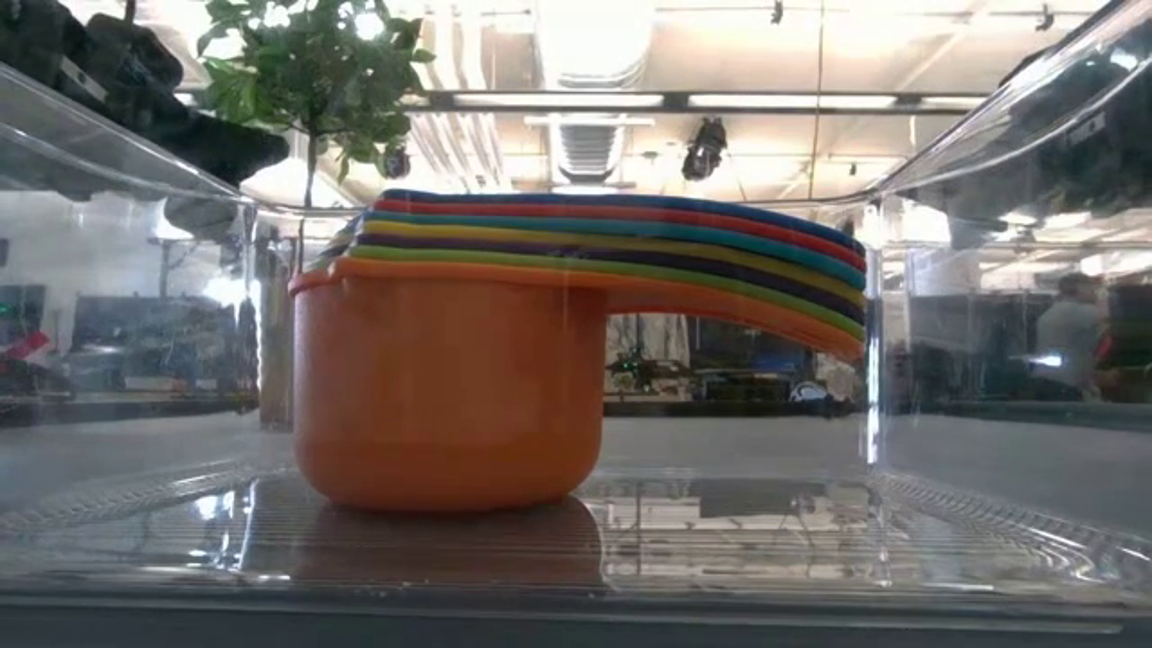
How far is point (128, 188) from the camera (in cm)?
37.8
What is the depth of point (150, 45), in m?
0.390
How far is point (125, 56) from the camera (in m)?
0.375
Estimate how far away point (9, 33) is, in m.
0.368
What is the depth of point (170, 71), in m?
0.413
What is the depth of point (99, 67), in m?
0.367
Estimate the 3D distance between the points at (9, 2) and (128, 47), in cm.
7.6
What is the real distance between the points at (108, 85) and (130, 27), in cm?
4.6
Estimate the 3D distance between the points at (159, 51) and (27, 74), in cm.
12.7
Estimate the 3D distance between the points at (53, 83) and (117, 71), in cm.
9.8
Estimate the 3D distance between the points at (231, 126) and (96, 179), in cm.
8.7
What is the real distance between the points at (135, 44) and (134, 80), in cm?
2.3
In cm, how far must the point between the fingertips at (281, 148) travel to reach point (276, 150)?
0.6
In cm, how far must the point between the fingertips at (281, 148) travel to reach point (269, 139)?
0.9
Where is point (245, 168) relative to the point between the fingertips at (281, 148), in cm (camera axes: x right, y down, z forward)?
-2.2, 1.4, -0.4
